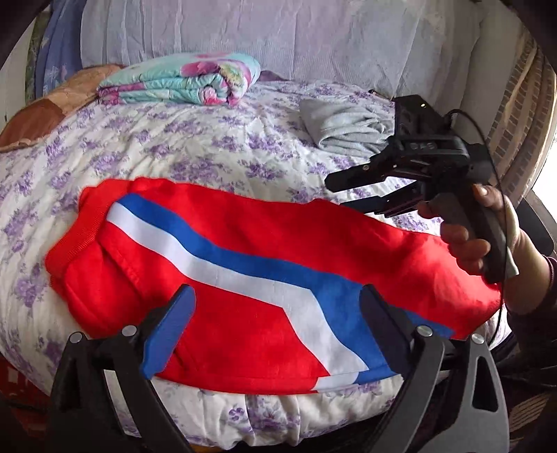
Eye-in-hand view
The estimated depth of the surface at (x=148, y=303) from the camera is 4.3 in.
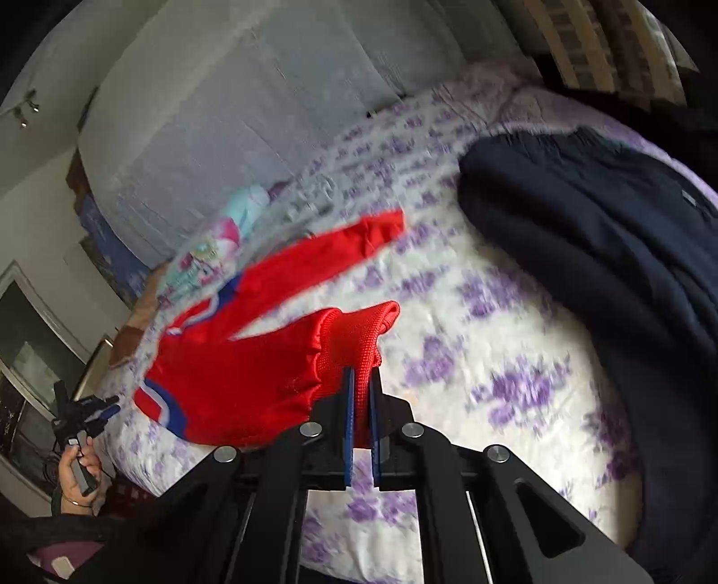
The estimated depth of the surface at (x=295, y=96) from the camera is 25.6 in.
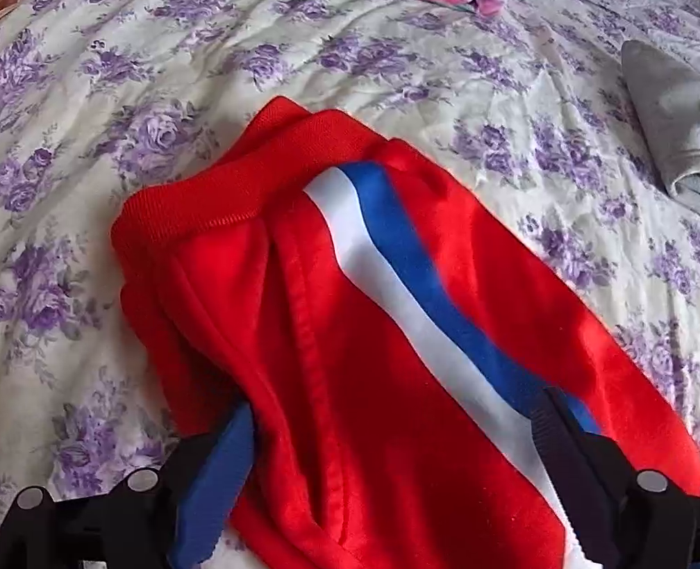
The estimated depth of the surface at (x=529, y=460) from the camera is 4.2 in.
